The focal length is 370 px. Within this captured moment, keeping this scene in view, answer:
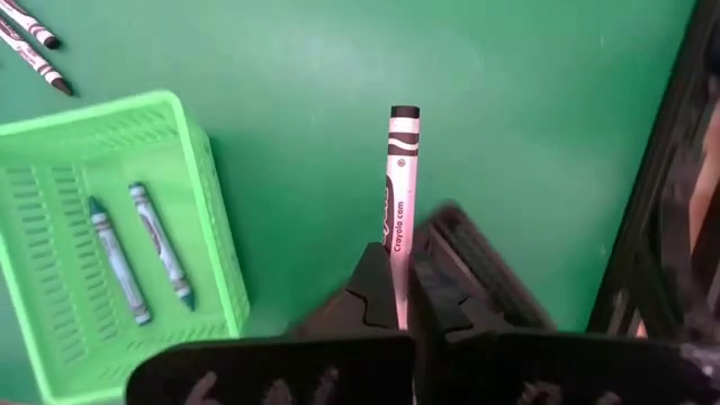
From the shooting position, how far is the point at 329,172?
23.7 cm

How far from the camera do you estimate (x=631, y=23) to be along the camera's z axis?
8.71 inches

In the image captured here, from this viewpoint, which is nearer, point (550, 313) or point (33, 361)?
point (33, 361)

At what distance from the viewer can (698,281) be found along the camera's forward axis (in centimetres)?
20.5

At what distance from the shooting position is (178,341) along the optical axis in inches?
9.27

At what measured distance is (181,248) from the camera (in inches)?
9.47

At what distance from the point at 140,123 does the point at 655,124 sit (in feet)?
0.99

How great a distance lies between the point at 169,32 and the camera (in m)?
0.23

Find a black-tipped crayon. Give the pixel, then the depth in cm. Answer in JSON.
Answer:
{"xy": [398, 192], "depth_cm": 9.7}

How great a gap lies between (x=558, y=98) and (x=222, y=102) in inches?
8.39

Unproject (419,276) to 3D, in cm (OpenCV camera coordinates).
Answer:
(1.3, 1.7, 8.6)

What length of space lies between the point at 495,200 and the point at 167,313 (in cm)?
23.0

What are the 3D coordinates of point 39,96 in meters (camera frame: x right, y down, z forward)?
(-0.211, -0.071, 0.238)

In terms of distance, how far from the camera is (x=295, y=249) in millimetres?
244

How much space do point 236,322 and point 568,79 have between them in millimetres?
244

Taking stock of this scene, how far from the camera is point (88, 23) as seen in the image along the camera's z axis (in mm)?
230

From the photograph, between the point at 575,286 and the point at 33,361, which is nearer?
the point at 33,361
